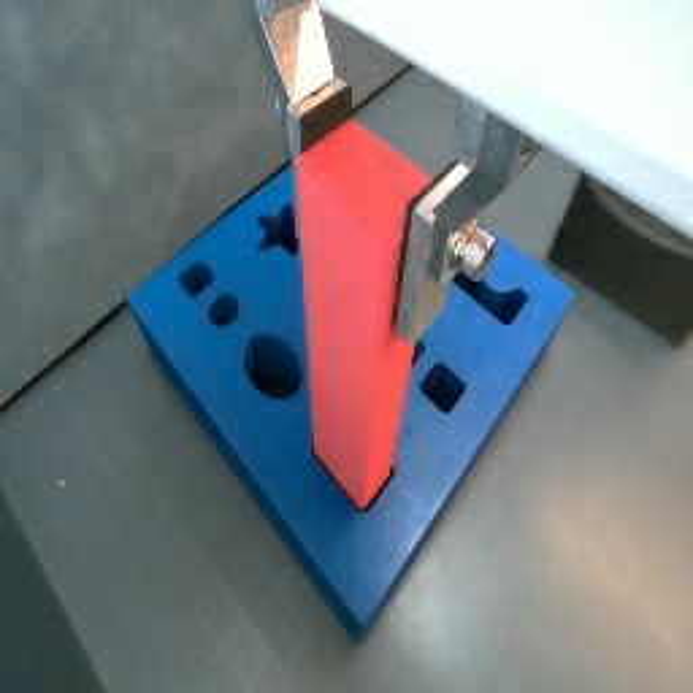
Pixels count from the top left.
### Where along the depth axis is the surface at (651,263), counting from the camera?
About 33.0 cm.

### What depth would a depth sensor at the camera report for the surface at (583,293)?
About 37.2 cm.

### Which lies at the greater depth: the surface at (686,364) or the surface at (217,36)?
The surface at (217,36).

